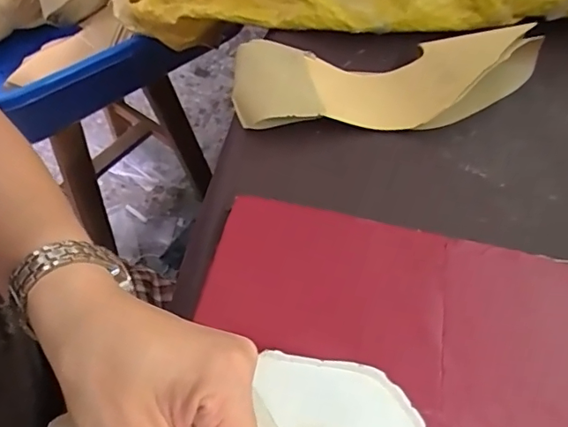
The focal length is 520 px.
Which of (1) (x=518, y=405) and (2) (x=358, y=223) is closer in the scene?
(1) (x=518, y=405)

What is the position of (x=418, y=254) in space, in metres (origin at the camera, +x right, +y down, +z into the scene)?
(0.087, 0.027, 0.334)

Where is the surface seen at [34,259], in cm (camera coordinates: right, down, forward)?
(-11.4, 2.1, 23.7)

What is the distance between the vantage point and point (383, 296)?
1.067ft

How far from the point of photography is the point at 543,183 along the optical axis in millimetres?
395

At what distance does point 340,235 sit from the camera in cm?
34.3

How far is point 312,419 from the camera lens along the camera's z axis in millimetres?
273

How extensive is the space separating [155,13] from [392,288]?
0.379 m

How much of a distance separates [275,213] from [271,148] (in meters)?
0.085

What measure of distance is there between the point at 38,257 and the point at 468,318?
242 mm

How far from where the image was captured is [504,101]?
17.42 inches

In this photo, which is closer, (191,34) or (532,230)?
(532,230)

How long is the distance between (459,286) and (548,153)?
0.540 feet

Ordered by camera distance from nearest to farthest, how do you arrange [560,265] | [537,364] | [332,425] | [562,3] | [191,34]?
1. [332,425]
2. [537,364]
3. [560,265]
4. [562,3]
5. [191,34]

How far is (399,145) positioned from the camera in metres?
0.417

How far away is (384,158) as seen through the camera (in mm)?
417

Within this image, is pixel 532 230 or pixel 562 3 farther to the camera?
pixel 562 3

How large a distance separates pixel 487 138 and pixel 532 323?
0.165 meters

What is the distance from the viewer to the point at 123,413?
19.3 centimetres

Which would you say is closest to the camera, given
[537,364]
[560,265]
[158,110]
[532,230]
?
[537,364]

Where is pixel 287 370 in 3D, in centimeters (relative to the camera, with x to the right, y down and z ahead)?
(0.2, 8.7, 28.5)

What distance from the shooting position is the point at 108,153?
1.141 metres

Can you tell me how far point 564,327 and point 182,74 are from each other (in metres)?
1.237
